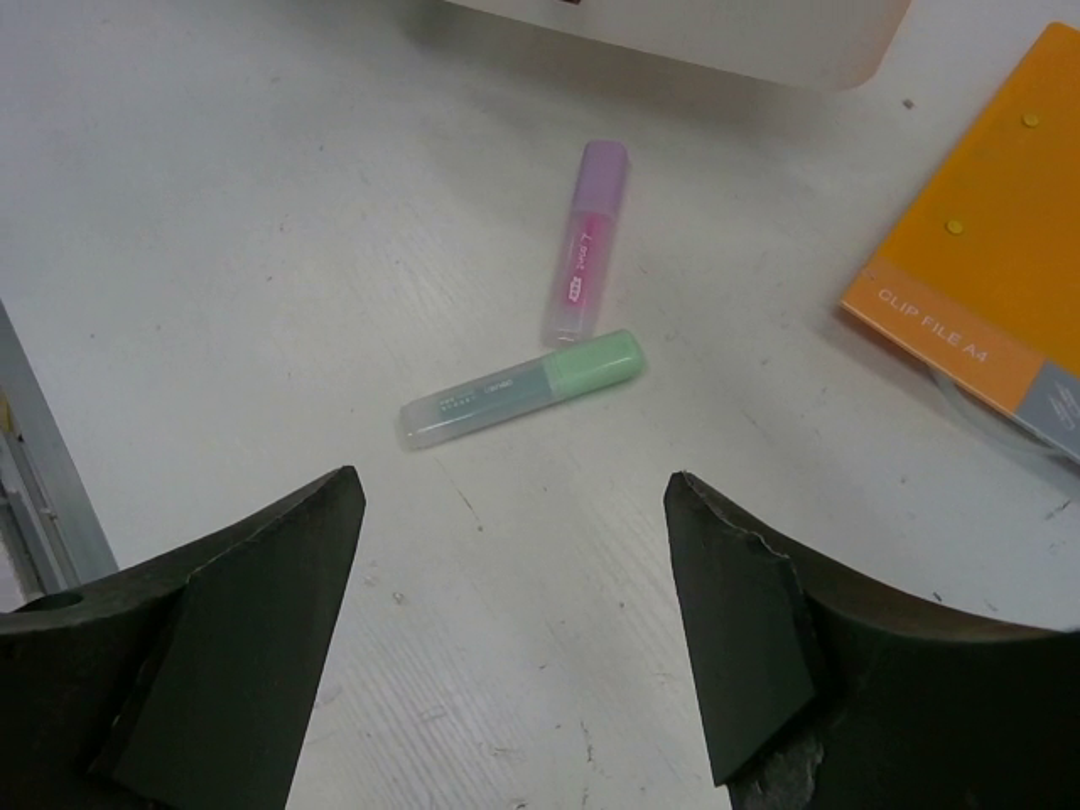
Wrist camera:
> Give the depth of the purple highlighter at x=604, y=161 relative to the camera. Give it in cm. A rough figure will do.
Approximately 35 cm.
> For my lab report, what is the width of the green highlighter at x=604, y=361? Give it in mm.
Approximately 23 mm.
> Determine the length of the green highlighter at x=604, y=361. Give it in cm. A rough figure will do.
Approximately 12 cm.
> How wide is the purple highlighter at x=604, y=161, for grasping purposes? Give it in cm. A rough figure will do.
Approximately 2 cm.
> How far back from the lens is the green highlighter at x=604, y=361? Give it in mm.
Approximately 313 mm.
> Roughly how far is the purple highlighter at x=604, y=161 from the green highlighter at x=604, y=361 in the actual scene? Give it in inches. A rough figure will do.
Approximately 5 in.
